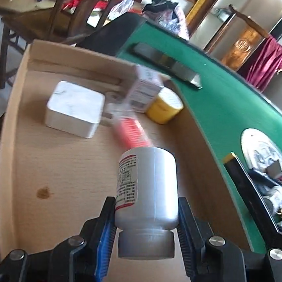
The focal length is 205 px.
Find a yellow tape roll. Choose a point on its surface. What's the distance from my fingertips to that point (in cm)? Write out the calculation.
Where the fingertips would meet: at (146, 202), depth ≈ 13.1 cm
Yellow tape roll: at (165, 105), depth ≈ 24.7 cm
Ahead = object depth - fingertip depth = 24.7 - 13.1 = 11.6 cm
Right of the fingertips ≈ 2.4 cm
Down from the fingertips ≈ -8.8 cm
Straight-line distance = sqrt(ahead^2 + right^2 + down^2) = sqrt(11.6^2 + 2.4^2 + (-8.8)^2) = 14.8 cm
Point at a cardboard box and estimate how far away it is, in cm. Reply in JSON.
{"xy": [69, 190], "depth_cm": 15.1}
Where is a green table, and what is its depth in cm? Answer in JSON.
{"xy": [231, 97], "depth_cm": 49.7}
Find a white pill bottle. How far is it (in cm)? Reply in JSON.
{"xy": [148, 186], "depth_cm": 10.0}
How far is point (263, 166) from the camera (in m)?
0.363
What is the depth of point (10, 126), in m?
0.135
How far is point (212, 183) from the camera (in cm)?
22.1
